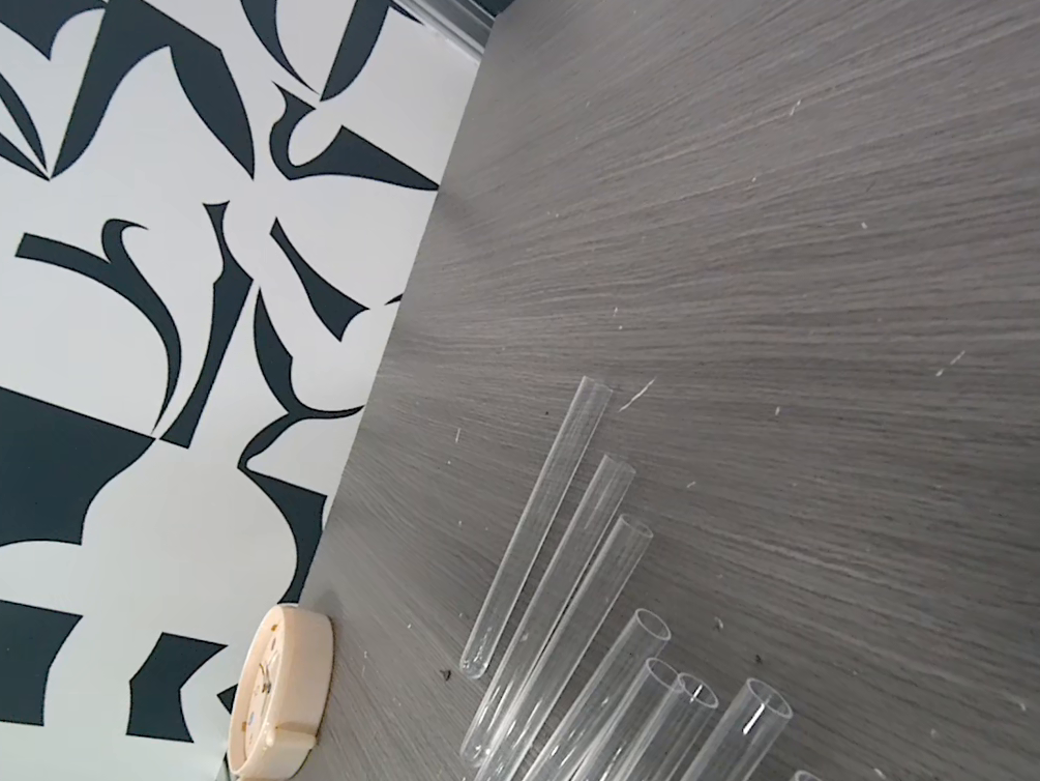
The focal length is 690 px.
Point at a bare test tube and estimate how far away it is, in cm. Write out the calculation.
Position in the image: (593, 394)
Edge pixels: (466, 675), (598, 381)
Apparent span = sqrt((598 - 466)^2 + (675 - 381)^2) = 322 px
Actual span ≈ 16.2 cm
Distance from the camera = focal length * actual span / apparent span = 690 * 16.2 / 322 = 34.7 cm
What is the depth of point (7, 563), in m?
0.596
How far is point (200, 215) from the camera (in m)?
0.627
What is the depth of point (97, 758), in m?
0.656
